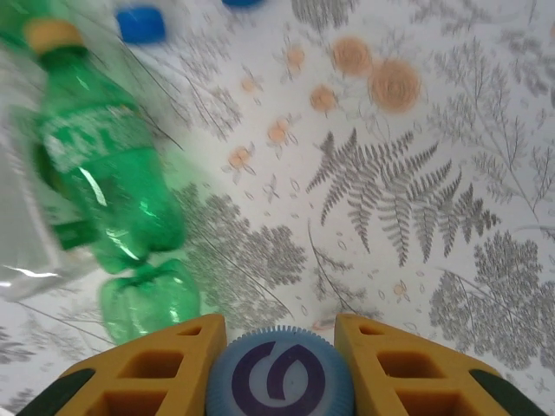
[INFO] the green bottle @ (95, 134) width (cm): 5.7
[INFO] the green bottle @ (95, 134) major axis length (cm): 15.8
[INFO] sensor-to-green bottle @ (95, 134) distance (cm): 19.4
